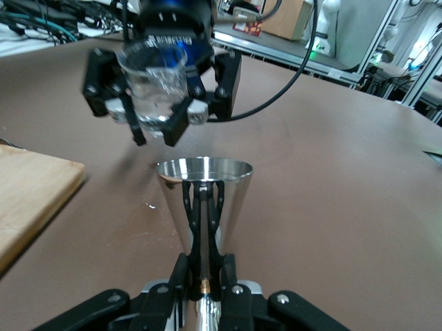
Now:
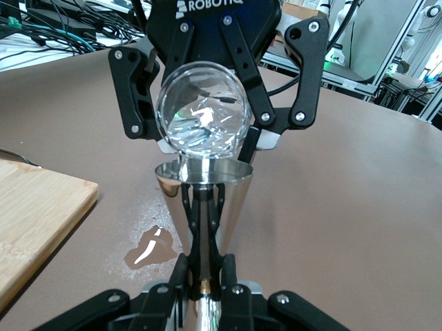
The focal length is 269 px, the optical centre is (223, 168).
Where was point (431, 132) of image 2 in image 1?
[413, 116]
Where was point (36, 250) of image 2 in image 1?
[24, 224]
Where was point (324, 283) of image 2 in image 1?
[309, 252]
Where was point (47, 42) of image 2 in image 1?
[26, 31]
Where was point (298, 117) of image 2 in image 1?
moved
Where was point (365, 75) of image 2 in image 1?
[350, 64]
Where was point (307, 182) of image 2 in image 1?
[293, 162]
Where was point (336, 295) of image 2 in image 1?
[321, 262]
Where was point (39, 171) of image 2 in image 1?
[23, 153]
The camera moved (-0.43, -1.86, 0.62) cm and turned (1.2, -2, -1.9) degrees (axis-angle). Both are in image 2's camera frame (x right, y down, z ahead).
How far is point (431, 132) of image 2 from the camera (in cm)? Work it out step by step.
Match in image 1: (413, 116)
Lens distortion: small
Corrected for the turn = (413, 116) rotated by (-1.2, 2, 1.9) degrees = (428, 127)
Disparity in y = 127 - 132 = -5 px, too small to triangulate
Depth: about 98.6 cm
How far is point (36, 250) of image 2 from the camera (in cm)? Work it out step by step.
Match in image 1: (24, 224)
Lens distortion: small
Corrected for the turn = (24, 224) rotated by (-1.2, 2, 1.9) degrees = (36, 222)
Disparity in y = 222 - 250 = -28 px
Pixels from centre = 222 - 168 = 54 px
Depth = (focal length * move down - pixels from centre * move ahead) / disparity = (269 * (-1.86) - 54 * 0.62) / (-28) = (-500.34 - 33.48) / (-28) = -533.82 / (-28) = 19.1 cm
